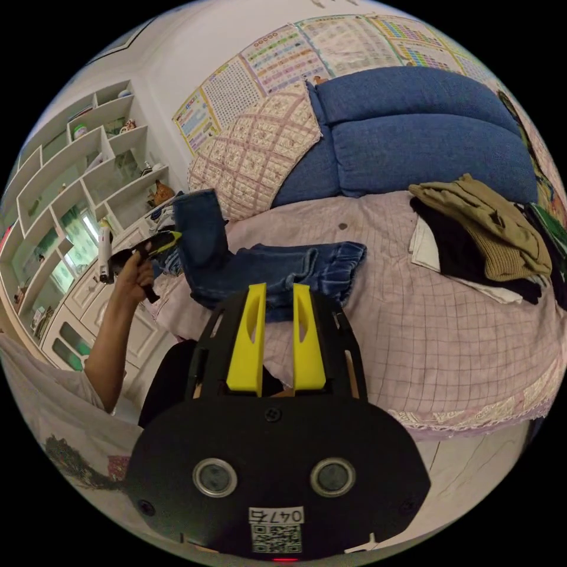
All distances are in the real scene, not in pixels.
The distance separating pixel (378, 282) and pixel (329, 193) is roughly 891 millimetres.
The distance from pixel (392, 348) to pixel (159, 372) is 751 millimetres.
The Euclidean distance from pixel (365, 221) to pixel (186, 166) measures 2900 millimetres.
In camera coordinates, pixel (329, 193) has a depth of 1032 millimetres.
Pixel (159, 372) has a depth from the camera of 468 millimetres.
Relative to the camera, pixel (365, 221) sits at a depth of 675 millimetres.
